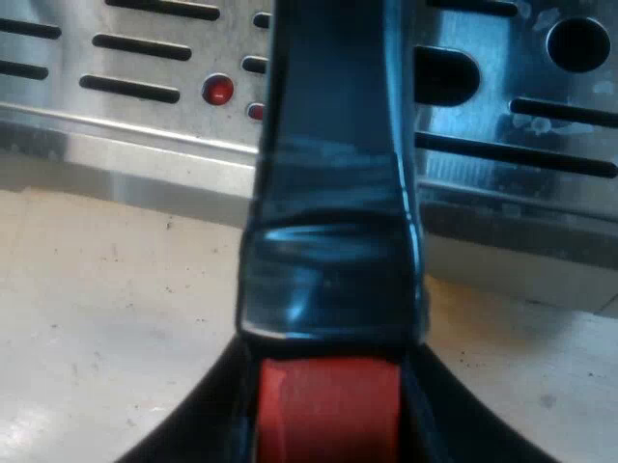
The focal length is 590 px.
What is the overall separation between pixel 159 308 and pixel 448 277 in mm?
118

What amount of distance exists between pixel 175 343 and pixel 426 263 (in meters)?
0.108

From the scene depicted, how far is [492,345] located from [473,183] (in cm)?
7.5

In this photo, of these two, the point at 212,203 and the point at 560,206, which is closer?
the point at 560,206

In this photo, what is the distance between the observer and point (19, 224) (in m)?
0.261

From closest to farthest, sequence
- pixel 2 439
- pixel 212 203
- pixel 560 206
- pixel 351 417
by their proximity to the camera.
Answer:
pixel 351 417 < pixel 560 206 < pixel 212 203 < pixel 2 439

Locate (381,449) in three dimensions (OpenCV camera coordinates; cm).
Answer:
(1.0, 3.1, 8.9)

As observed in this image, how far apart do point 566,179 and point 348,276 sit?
0.107m

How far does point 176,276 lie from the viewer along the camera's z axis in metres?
0.247

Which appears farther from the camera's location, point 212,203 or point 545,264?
point 212,203

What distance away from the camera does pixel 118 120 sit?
0.655 ft

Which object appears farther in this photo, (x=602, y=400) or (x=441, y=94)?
(x=602, y=400)

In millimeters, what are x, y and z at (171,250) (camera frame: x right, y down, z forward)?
(-62, 4, 250)

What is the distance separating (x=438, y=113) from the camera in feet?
0.610

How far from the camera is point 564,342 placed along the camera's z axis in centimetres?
22.2

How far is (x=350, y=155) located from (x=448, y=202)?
0.084 metres

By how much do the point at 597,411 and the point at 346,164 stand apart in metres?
0.167

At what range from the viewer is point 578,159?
7.00 inches

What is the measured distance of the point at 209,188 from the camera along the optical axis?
200 mm

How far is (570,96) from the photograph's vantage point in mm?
181

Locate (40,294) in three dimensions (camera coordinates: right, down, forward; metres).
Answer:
(-0.119, 0.023, 0.254)

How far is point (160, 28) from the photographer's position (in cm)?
20.3

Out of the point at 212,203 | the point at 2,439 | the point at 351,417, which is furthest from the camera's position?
the point at 2,439
